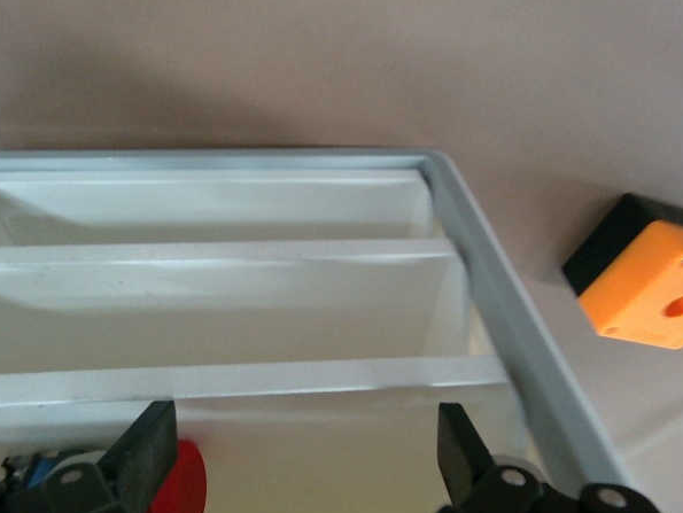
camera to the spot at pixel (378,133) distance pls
about 26.3 cm
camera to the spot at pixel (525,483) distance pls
about 10.2 cm
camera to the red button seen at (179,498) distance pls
about 16.8 cm
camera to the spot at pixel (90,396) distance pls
about 14.4 cm
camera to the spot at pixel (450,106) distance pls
about 25.4 cm
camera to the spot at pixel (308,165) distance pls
about 25.8 cm
